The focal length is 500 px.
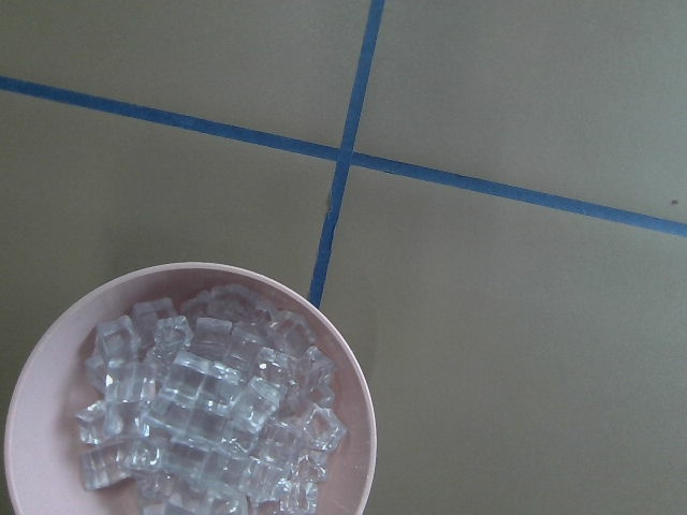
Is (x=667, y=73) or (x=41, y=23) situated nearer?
(x=41, y=23)

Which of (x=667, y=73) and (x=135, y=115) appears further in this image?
(x=667, y=73)

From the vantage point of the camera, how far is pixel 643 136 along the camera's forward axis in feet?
1.292

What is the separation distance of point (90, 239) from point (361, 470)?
0.253m

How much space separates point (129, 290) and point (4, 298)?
0.476ft

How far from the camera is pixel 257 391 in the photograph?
0.997ft

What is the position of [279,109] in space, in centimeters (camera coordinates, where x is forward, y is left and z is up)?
(37.8, 5.0, 11.1)

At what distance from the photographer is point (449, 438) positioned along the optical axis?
37.9 centimetres

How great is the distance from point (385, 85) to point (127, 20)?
0.659 feet

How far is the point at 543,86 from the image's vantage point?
39.0 centimetres

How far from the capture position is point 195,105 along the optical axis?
0.374 meters

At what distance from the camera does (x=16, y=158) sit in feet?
1.199

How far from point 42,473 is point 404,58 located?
0.369 m

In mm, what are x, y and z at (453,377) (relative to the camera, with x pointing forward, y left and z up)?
(381, -83, -93)

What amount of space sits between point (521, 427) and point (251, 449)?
207 millimetres

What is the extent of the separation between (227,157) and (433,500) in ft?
0.996

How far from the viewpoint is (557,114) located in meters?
0.390

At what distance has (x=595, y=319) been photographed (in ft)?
1.274

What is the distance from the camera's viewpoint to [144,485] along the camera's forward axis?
0.311 m

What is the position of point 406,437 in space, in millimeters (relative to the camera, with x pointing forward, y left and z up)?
(377, -47, -138)
